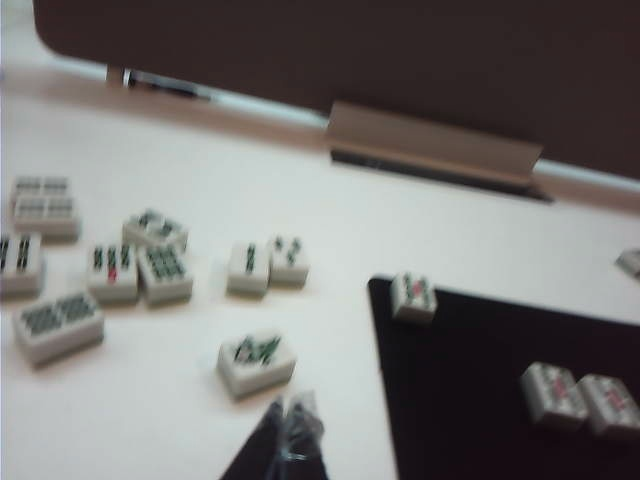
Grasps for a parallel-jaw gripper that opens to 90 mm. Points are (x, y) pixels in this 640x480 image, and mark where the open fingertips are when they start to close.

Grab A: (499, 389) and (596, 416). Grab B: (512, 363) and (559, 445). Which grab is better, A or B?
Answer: B

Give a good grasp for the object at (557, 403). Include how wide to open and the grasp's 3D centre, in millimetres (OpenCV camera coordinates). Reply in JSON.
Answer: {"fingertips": [[515, 363], [586, 449]], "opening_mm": 78, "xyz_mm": [170, 125, 352]}

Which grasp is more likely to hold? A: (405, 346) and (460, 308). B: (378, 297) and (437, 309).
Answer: B

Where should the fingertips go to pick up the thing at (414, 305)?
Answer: [[379, 300], [437, 310]]

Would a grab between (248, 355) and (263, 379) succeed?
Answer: No

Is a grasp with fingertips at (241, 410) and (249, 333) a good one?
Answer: Yes

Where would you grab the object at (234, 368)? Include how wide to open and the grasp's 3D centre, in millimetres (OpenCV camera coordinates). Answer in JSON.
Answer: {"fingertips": [[204, 384], [302, 355]], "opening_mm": 73, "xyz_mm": [-50, 88, 313]}

